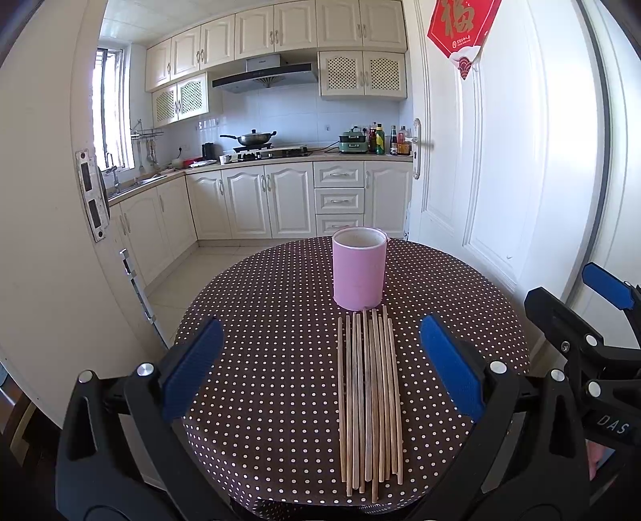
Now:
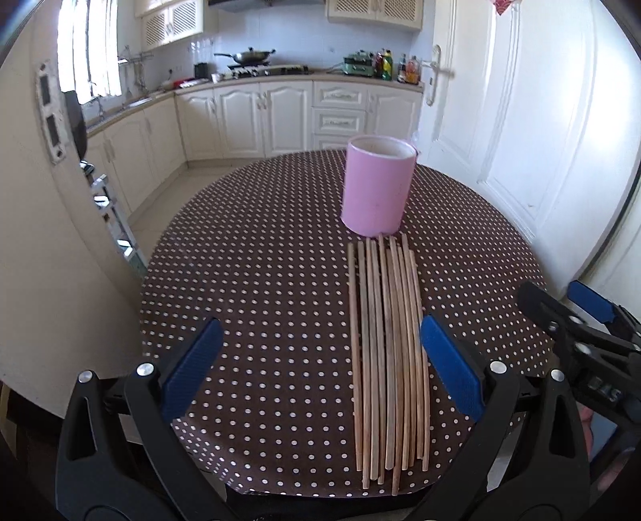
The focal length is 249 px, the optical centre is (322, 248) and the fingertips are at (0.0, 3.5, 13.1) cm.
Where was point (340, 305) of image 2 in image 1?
[330, 363]
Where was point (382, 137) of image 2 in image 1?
[362, 228]
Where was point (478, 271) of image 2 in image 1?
[454, 326]
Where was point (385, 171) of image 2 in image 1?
[362, 259]
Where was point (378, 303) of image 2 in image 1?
[360, 360]
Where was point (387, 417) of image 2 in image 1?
[365, 442]
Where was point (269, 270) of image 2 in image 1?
[276, 340]
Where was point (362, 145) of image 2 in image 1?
[345, 237]
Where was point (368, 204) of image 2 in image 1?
[351, 286]
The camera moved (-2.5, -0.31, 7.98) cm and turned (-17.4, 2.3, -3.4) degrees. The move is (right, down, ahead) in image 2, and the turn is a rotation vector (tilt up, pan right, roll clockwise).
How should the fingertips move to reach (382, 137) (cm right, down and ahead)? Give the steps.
In image 1: (362, 228)
Lens distortion: too large to triangulate
Estimated depth ≈ 28.9 cm
Right of the camera ≈ 7.7 cm
Down from the camera ≈ -14.1 cm
From the fingertips = (right, down, depth) - fingertips = (7.7, -14.1, 28.9) - (0.0, 3.5, 13.1) = (7.7, -17.6, 15.8) cm
If I closed now, would that point be between the fingertips? no
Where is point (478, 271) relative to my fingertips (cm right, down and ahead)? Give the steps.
In image 1: (454, 326)
Lens distortion: too large to triangulate
Estimated depth ≈ 26.8 cm
Right of the camera ≈ 19.6 cm
Down from the camera ≈ 2.9 cm
From the fingertips = (right, down, depth) - fingertips = (19.6, 2.9, 26.8) - (0.0, 3.5, 13.1) = (19.6, -0.6, 13.7) cm
If I closed now, would that point be between the fingertips? no
